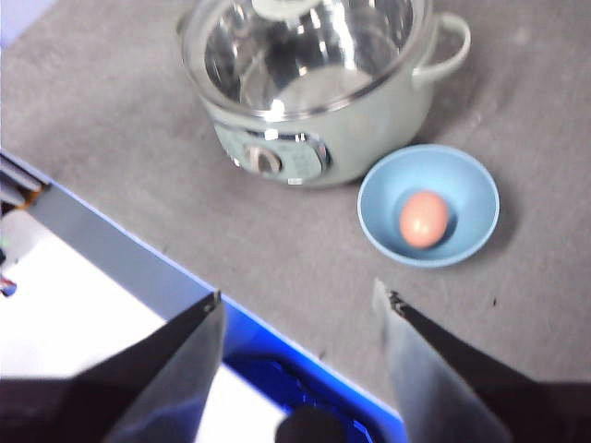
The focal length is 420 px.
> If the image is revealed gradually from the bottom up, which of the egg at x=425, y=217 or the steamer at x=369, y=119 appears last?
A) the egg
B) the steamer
B
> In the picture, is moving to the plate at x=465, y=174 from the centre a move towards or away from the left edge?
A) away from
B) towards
A
